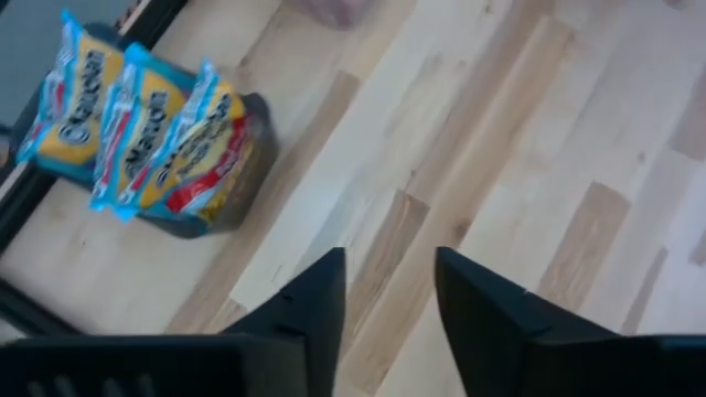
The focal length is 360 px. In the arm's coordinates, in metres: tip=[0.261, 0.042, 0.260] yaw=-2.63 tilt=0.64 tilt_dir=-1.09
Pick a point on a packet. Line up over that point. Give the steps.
Packet: pixel (60, 143)
Going straight down, the gripper lands at: (362, 294)
Error right in the image ≈ -0.252 m
Error up in the image ≈ 0.116 m
Image right, in the arm's axes = (cos(yaw), sin(yaw)) = (cos(-2.63), sin(-2.63)) = (-0.872, -0.490)
Image up, in the arm's axes = (-sin(yaw), cos(yaw)) = (0.490, -0.872)
Move = error right * image right + error up * image up = -0.252 * (-0.872, -0.490) + 0.116 * (0.490, -0.872) = (0.277, 0.022) m
Goal = tip + move = (0.261, 0.042) + (0.277, 0.022) = (0.538, 0.064) m
Distance to move = sqrt(0.277^2 + 0.022^2) = 0.278 m
Lined up already (within 0.02 m)? 0.278 >= 0.02, so no
